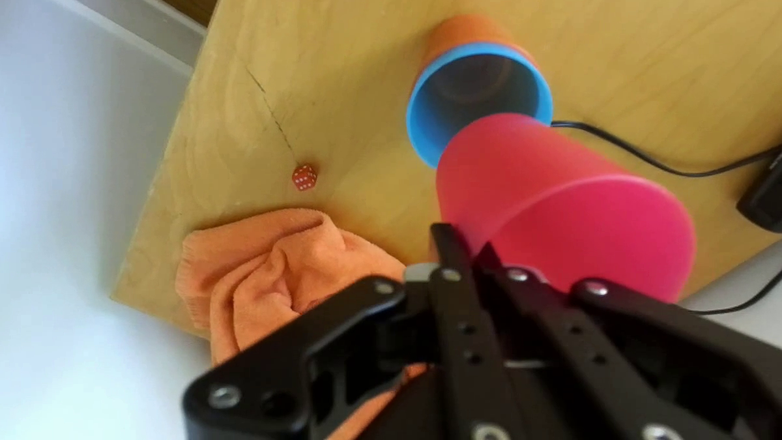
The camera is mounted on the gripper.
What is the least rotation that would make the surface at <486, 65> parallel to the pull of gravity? 76°
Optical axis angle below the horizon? 51°
